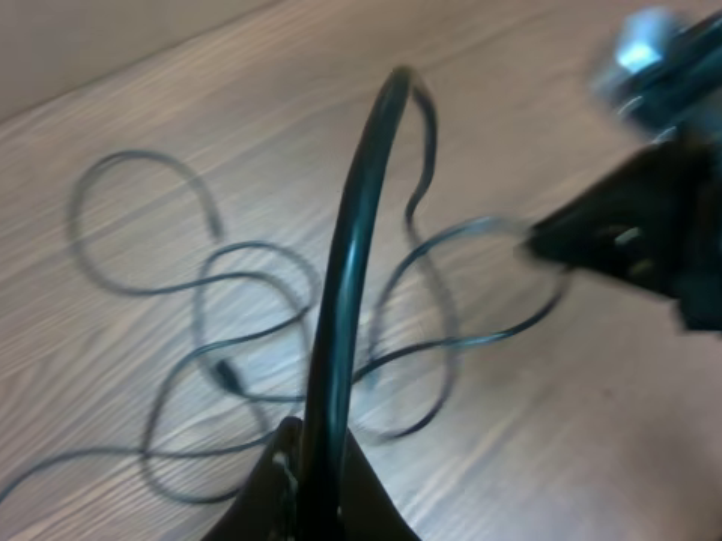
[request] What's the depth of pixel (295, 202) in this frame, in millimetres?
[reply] ~519mm
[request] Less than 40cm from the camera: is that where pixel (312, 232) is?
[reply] no
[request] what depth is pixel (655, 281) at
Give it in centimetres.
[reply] ~25.5cm
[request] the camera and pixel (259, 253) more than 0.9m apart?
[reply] no
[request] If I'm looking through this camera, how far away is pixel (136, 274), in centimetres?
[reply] ~46.8cm
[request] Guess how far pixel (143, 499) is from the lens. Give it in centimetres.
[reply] ~41.2cm
